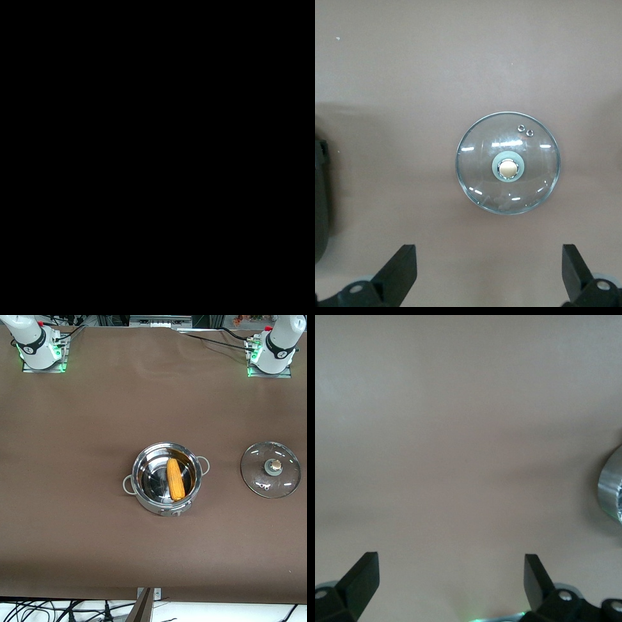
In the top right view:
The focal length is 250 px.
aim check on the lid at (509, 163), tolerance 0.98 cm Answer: no
